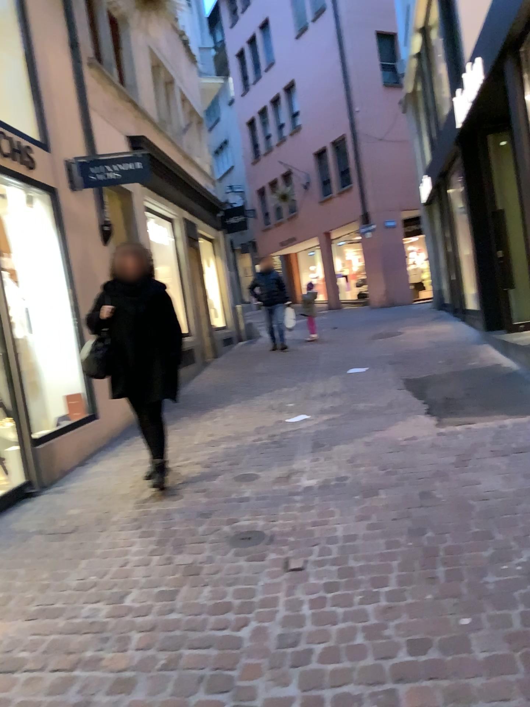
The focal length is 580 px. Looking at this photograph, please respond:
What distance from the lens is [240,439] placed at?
4.93 m

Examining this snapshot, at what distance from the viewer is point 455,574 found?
2.34 meters

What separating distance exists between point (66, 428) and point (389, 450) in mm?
2637

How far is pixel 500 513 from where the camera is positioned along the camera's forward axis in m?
2.78

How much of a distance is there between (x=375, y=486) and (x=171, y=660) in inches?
66.3

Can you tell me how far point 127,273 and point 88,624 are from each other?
2.37 meters

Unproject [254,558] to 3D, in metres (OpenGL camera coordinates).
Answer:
(-0.05, -1.02, -2.80)

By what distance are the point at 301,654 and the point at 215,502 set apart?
1598 mm

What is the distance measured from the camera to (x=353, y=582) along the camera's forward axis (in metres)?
2.43

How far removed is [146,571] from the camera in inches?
109

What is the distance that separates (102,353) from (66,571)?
1622mm

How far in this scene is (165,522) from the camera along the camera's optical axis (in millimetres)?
3357

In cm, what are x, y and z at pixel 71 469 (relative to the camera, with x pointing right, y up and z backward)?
(-156, -101, -475)

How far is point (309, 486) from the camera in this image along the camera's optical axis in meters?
3.65

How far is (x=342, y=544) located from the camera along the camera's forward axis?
2.80 metres

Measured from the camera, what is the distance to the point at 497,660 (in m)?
1.84

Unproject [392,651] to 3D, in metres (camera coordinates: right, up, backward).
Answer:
(0.43, -1.03, -1.96)
